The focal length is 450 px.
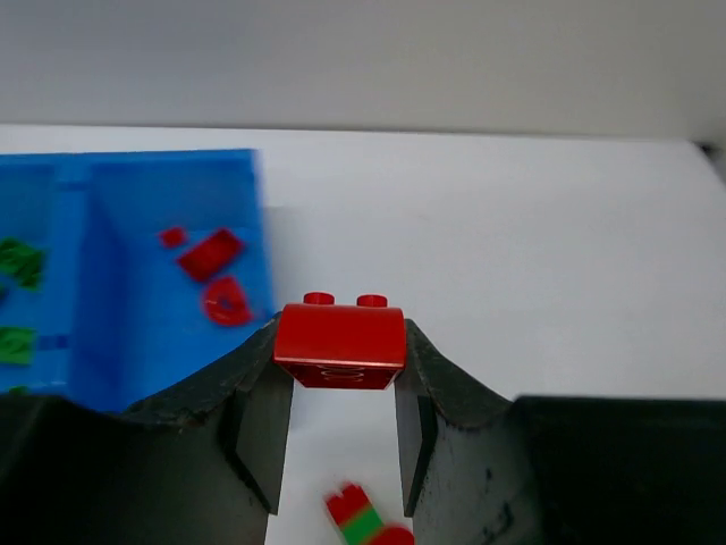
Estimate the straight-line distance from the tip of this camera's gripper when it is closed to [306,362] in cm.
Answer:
4.0

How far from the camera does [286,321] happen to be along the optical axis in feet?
0.388

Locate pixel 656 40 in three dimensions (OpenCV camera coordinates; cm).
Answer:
(38.1, -30.7, 57.2)

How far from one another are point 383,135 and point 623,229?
1.172 ft

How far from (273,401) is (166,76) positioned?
50.9 centimetres

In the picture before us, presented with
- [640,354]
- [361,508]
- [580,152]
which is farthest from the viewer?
[580,152]

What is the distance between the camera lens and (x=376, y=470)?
0.399 m

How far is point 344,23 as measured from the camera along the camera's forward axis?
0.481 m

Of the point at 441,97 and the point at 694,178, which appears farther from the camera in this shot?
the point at 694,178

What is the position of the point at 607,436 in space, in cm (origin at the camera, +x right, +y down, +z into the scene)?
(1.7, 1.1, 3.1)

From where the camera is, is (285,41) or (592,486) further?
(285,41)

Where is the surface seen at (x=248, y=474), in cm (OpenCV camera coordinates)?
(-2.2, 3.7, 8.4)

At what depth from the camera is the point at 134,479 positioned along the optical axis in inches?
1.92

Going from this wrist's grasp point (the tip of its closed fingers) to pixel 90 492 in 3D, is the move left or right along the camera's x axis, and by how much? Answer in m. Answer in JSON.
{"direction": "left", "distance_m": 0.019}

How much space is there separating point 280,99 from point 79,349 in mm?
373

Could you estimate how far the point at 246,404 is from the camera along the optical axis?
0.264 ft

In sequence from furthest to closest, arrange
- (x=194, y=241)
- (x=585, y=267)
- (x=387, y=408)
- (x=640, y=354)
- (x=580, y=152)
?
1. (x=580, y=152)
2. (x=585, y=267)
3. (x=640, y=354)
4. (x=194, y=241)
5. (x=387, y=408)

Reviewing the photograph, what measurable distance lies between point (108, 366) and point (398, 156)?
42.4cm

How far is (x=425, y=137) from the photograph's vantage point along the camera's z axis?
0.633 meters

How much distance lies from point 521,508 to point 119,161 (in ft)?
1.406

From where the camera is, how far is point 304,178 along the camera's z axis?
55.5cm

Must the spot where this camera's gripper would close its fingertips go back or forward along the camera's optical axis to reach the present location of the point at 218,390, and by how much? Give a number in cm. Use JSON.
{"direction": "back", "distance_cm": 6.6}

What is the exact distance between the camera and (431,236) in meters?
0.546

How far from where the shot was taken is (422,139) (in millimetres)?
632

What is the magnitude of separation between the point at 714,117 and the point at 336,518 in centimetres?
84.7

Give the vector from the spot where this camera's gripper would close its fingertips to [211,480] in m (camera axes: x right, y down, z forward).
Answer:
(-0.016, 0.013, -0.086)

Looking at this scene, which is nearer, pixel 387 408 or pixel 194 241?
pixel 387 408
